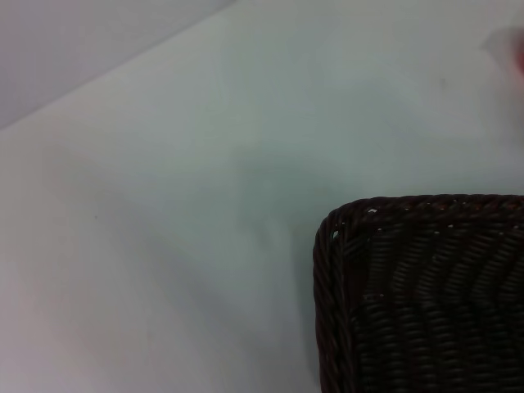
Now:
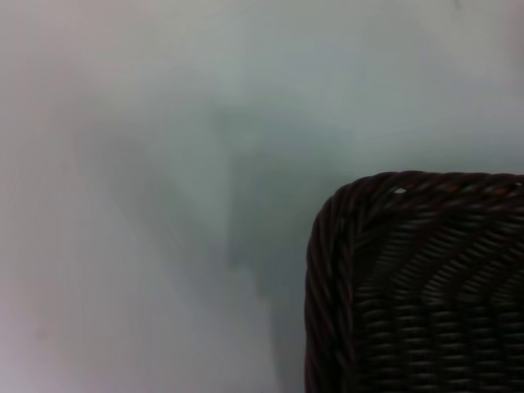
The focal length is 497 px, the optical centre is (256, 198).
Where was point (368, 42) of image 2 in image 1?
[375, 116]
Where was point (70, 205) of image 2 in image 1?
[166, 244]
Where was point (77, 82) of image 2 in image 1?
[166, 159]
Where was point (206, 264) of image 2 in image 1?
[266, 281]
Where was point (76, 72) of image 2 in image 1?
[166, 152]
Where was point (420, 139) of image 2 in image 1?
[422, 183]
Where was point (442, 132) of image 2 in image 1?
[439, 176]
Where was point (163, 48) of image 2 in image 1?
[225, 132]
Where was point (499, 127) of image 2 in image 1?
[484, 170]
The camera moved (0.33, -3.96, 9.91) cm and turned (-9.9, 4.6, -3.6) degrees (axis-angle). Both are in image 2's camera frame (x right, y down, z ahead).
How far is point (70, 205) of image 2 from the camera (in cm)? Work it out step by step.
Match in image 1: (166, 244)
Lens distortion: small
Without the rotation = (166, 244) rotated by (9.9, -4.6, 3.6) degrees = (124, 151)
Disparity in x = 124 - 70 = 54 px
Pixels from centre = 124 - 256 = -132 px
Depth = (focal length · move right - pixels from centre · move ahead) / disparity = (497 · 0.33 - (-132) · 9.91) / 54 = (164.01 - (-1308.12)) / 54 = 1472.13 / 54 = 27.3 cm
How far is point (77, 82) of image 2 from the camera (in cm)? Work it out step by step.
Match in image 1: (166, 159)
Lens distortion: small
Without the rotation = (166, 159) rotated by (9.9, -4.6, 3.6) degrees = (126, 62)
Disparity in x = 126 - 77 = 49 px
Pixels from centre = 126 - 256 = -130 px
Depth = (focal length · move right - pixels from centre · move ahead) / disparity = (497 · 0.33 - (-130) · 9.91) / 49 = (164.01 - (-1288.3)) / 49 = 1452.31 / 49 = 29.6 cm
